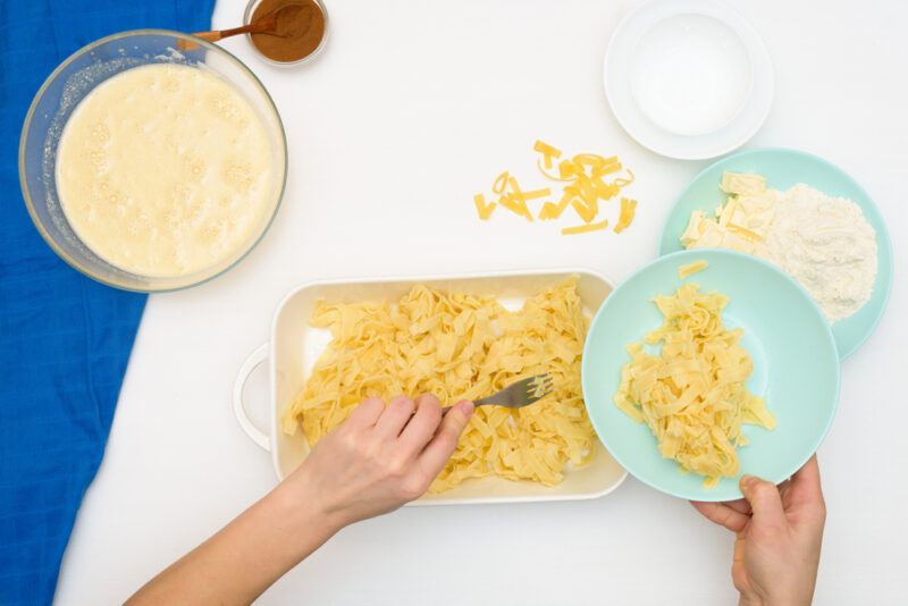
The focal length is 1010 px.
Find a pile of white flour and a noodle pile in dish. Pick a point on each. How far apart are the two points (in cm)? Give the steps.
Pile of white flour: at (824, 249), depth ≈ 84.6 cm
Noodle pile in dish: at (459, 372), depth ≈ 87.2 cm
Offset in the image plane ≈ 32.3 cm
Depth offset = 87.2 - 84.6 = 2.6 cm
Total distance = √(offset in the image plane² + depth offset²) = √(32.3² + 2.6²) = 32.4 cm
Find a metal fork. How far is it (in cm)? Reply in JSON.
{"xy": [519, 393], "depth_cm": 82.9}
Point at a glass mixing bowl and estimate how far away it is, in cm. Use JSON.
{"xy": [83, 84], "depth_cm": 89.8}
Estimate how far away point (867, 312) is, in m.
0.862
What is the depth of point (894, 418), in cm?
90.4
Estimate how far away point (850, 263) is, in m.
0.850
